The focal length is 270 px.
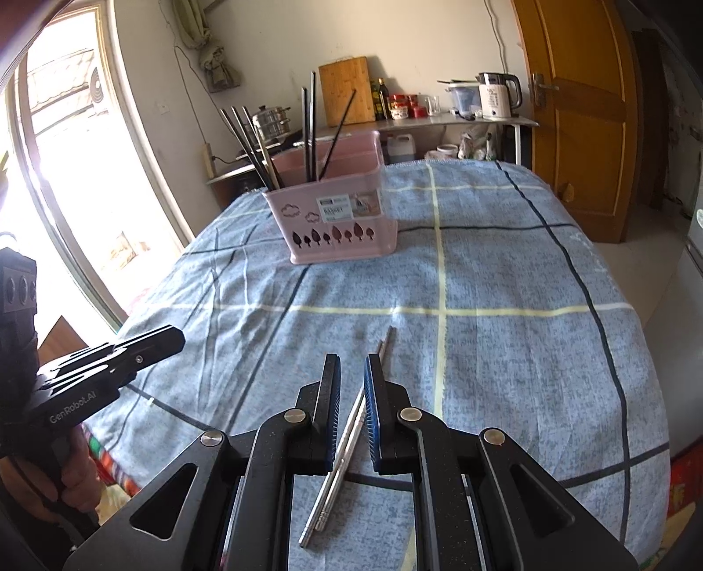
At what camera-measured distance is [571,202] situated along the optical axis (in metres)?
1.084

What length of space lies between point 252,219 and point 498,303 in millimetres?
511

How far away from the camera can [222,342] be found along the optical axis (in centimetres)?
28.4

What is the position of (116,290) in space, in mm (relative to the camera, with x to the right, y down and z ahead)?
(-2957, -64, 2484)

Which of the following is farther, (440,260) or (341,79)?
(341,79)

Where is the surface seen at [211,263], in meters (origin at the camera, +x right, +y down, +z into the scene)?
(-0.248, -0.057, 0.440)

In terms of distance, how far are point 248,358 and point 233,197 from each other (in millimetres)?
1660

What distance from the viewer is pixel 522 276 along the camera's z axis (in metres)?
0.244

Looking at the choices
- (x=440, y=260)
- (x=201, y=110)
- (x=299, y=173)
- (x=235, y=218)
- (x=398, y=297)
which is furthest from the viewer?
(x=201, y=110)

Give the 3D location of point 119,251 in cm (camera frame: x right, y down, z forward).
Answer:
(-344.3, -65.4, 291.1)

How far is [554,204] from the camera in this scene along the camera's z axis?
1.079 ft

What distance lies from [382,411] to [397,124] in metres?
1.370

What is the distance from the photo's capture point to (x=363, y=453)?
16.7 centimetres

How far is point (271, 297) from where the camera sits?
0.321m

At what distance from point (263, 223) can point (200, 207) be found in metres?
1.240

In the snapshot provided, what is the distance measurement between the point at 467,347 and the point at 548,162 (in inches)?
56.40

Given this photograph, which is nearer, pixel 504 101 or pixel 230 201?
pixel 504 101

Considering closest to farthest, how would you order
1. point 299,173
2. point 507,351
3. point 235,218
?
1. point 507,351
2. point 299,173
3. point 235,218

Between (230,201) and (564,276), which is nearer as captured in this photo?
(564,276)

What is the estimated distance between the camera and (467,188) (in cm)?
42.6

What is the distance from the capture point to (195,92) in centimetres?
112.9

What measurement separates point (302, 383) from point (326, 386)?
13.9 centimetres

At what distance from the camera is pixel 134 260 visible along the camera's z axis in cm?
300.9
